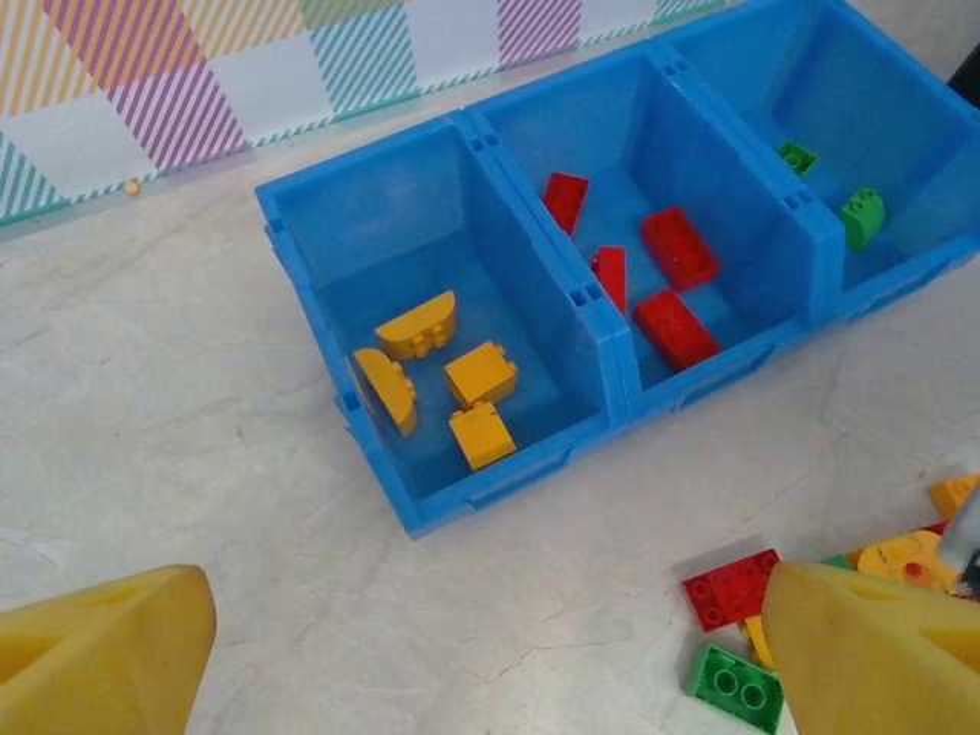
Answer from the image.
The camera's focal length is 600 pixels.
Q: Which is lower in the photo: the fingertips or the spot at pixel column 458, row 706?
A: the spot at pixel column 458, row 706
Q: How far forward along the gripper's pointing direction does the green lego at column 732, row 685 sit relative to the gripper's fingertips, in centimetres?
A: 16.1 cm
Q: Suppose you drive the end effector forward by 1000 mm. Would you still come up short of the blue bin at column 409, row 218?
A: no
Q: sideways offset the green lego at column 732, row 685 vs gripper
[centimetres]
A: right: 14.5 cm
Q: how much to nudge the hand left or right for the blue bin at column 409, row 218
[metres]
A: left: 0.055 m
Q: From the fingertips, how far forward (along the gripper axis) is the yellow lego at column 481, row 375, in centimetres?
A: 30.3 cm
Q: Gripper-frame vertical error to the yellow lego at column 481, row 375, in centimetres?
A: down: 11.4 cm
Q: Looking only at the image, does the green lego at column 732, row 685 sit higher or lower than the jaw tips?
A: lower
